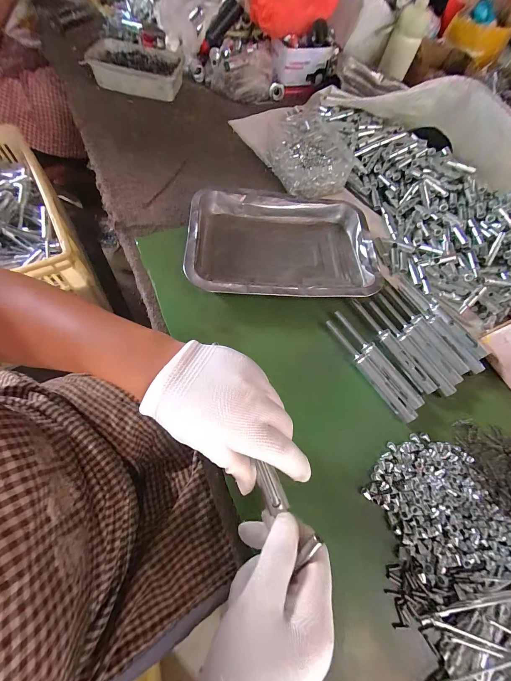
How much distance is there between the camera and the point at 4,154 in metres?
0.647

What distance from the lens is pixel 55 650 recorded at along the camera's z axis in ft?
0.554

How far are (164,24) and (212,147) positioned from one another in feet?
1.137

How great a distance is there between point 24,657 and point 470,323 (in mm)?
521

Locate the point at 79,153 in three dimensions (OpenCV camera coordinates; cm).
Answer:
(-51.2, -54.5, 78.3)

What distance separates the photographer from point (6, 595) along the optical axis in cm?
15.1

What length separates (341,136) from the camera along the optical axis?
512 millimetres

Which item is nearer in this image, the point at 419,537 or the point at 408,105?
the point at 419,537

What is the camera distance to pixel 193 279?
32.2cm

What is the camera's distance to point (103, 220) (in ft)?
3.772

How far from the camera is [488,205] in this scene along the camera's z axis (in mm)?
444

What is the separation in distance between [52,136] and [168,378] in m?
0.959

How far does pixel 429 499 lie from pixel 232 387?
9.40 inches

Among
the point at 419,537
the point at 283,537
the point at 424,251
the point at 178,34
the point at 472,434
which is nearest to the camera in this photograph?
the point at 283,537

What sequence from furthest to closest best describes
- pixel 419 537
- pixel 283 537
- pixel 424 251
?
1. pixel 424 251
2. pixel 419 537
3. pixel 283 537

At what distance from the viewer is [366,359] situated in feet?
1.036

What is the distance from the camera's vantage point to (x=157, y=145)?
1.705 ft

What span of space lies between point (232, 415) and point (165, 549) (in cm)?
25.6

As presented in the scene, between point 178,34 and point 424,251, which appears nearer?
point 424,251

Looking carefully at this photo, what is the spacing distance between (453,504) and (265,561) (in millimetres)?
205

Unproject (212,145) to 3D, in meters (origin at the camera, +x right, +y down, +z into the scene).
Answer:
(-0.076, -0.345, 0.475)

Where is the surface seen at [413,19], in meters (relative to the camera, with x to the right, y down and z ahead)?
(0.344, -0.700, 0.588)

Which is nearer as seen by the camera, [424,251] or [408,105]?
[424,251]
